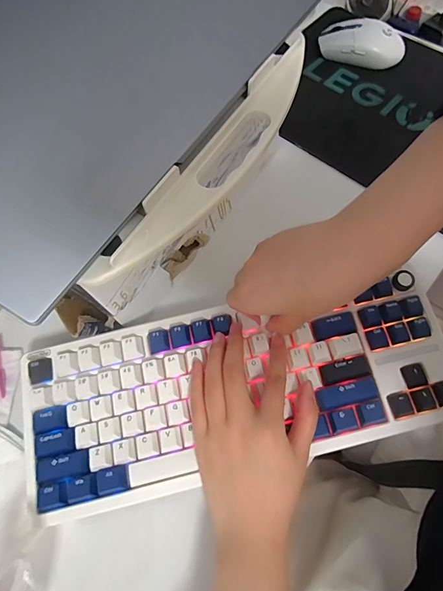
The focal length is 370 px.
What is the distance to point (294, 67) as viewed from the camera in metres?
0.292

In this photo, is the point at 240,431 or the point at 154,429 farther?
the point at 154,429

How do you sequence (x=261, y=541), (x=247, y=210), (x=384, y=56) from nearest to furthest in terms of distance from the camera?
(x=261, y=541) < (x=247, y=210) < (x=384, y=56)

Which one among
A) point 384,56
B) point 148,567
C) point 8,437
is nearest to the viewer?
point 148,567

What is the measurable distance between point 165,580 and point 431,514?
0.283 metres

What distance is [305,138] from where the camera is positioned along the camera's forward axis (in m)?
0.451

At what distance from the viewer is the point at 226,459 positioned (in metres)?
0.268

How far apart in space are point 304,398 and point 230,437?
0.065 m

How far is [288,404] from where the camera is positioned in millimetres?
304

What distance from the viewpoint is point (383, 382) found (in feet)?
1.003

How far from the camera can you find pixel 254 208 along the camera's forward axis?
16.43 inches

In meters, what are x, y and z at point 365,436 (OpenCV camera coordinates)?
(0.117, 0.114, 0.295)

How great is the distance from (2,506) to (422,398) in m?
0.357

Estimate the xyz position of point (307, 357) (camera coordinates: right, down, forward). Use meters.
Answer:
(0.074, 0.054, 0.317)

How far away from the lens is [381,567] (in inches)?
16.40

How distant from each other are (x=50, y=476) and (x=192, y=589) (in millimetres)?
142

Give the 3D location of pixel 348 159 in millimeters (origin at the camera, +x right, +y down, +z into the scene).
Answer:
(150, -161, 429)

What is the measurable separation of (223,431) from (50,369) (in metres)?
0.165

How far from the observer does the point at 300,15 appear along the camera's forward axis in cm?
32.6

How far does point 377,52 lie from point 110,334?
48.3 centimetres

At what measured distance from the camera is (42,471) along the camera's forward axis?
0.307m

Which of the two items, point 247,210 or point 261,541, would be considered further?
point 247,210

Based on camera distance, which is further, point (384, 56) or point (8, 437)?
point (384, 56)
